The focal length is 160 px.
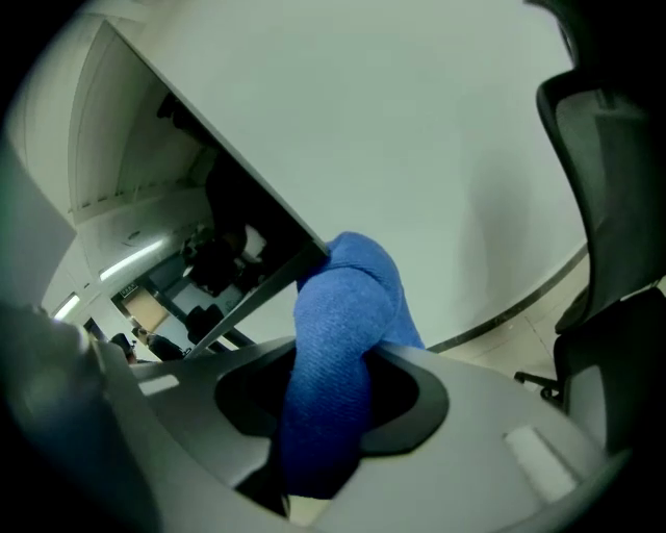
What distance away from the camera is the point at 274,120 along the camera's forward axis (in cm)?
39.0
